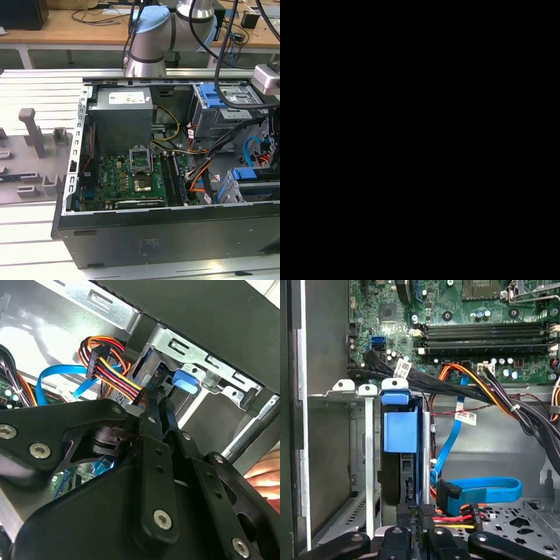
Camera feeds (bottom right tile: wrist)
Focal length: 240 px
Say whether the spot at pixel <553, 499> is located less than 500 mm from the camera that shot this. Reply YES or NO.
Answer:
YES
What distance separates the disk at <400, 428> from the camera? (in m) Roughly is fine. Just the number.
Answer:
0.16
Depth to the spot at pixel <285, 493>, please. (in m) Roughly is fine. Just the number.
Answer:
0.14
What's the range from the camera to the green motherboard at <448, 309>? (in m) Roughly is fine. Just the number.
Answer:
0.29
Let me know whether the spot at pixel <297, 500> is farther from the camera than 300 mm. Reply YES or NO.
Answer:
NO
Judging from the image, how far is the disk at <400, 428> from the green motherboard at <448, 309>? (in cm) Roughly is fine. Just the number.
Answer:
20
